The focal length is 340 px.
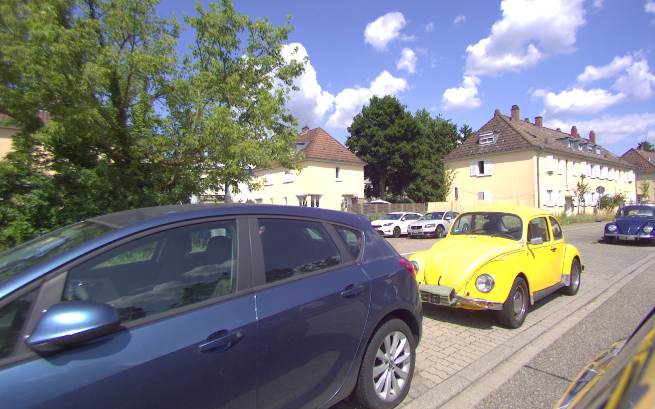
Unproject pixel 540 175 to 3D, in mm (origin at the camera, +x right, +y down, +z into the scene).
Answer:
(18491, -2057, 28748)

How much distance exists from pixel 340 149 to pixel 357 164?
2366 millimetres

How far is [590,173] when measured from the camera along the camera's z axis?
34931mm

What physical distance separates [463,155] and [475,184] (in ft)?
9.71

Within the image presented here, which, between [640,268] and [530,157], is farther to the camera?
[530,157]

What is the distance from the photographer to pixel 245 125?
10456 millimetres

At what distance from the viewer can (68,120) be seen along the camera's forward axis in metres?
6.31

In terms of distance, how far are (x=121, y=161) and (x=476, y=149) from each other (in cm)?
3101

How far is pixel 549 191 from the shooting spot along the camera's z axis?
2951cm

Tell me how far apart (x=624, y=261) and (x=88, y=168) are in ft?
50.7

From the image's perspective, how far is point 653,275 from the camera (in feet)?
23.5

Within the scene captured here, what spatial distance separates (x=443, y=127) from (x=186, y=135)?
50.7m

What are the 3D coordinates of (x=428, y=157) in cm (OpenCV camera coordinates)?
(1661, -646, 5306)

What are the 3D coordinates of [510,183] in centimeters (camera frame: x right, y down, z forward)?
(1676, -145, 3027)

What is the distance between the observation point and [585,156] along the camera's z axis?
34515 mm

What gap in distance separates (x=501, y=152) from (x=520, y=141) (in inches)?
67.9

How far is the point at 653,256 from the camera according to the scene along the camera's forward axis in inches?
379

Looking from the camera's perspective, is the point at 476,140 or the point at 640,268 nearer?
the point at 640,268

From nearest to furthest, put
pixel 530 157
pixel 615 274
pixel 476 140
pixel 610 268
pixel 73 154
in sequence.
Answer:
pixel 615 274, pixel 610 268, pixel 73 154, pixel 530 157, pixel 476 140

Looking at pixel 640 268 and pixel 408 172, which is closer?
pixel 640 268

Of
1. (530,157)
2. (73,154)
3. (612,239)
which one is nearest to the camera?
(73,154)

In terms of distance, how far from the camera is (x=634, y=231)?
40.9 feet

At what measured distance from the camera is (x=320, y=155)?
1330 inches
